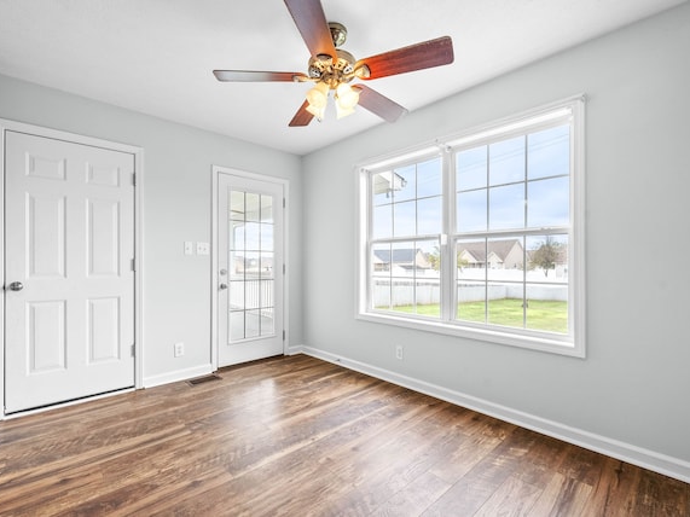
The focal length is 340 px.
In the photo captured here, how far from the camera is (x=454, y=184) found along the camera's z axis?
2.99 metres

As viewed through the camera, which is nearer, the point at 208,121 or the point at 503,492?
the point at 503,492

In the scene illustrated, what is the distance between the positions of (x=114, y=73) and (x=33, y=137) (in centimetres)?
84

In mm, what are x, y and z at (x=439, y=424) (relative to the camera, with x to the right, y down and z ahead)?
(667, 1185, 2491)

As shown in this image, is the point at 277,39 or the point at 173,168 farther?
the point at 173,168

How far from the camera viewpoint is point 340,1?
71.6 inches

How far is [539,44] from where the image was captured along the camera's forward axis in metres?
2.25

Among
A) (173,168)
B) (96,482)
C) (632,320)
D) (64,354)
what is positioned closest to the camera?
(96,482)

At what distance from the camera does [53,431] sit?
2271 mm

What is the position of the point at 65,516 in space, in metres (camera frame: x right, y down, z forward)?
(-1.29, 1.19, 1.53)

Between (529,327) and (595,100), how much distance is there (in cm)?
154

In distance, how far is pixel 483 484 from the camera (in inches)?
72.7

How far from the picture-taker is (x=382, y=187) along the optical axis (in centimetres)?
365

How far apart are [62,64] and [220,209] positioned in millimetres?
1680

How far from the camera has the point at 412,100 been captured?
9.73 ft

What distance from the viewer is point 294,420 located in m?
2.51

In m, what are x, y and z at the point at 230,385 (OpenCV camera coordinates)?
(-1.08, 1.19, 3.16)

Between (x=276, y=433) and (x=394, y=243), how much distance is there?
2.02 metres

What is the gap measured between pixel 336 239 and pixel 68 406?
112 inches

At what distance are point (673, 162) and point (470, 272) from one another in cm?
136

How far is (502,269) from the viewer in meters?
2.72

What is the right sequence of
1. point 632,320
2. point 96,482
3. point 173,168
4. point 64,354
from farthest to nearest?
point 173,168 > point 64,354 > point 632,320 > point 96,482

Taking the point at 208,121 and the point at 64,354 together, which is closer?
the point at 64,354
